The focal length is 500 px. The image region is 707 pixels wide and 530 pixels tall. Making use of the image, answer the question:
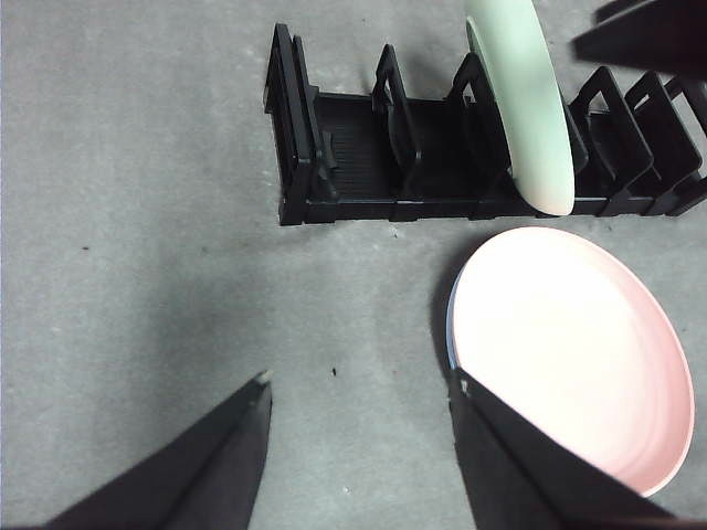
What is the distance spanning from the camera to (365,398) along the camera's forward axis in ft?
1.103

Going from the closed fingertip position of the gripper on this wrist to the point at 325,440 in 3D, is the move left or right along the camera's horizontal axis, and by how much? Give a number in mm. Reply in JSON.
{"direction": "left", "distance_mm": 24}

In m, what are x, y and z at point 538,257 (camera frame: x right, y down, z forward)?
(0.146, -0.006, 0.416)

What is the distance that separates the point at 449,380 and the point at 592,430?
0.112 metres

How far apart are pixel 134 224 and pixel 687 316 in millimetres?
465

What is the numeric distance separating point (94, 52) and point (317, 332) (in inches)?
11.07

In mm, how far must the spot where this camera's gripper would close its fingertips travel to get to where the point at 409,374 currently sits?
236

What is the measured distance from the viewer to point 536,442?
8.6 centimetres

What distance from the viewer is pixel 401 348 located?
0.359 m

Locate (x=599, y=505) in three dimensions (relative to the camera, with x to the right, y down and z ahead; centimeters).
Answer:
(3.3, 3.3, 7.0)

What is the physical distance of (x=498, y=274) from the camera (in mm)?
400

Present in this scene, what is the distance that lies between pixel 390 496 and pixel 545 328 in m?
0.178

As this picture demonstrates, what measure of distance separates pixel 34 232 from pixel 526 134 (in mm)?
315

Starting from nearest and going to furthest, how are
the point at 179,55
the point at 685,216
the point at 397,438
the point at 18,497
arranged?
the point at 18,497
the point at 397,438
the point at 179,55
the point at 685,216

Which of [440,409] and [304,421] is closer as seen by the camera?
[304,421]

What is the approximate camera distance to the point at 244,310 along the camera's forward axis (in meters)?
0.338

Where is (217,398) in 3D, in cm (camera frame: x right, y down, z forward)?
(-8.9, 8.2, 31.0)

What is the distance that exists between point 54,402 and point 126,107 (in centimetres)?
21.8

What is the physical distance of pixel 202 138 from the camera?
1.268 ft

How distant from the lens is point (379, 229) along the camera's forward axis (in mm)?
397

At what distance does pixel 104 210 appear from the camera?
13.41 inches

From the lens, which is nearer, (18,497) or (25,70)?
(18,497)

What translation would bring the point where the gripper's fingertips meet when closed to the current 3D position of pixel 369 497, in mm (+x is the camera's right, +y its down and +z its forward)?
(4, 114, 188)

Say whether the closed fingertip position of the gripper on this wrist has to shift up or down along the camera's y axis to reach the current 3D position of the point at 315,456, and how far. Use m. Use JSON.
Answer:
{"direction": "down", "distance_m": 0.089}

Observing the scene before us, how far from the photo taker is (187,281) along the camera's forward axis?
33.6 cm

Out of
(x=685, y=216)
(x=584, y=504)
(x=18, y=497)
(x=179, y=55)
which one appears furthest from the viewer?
(x=685, y=216)
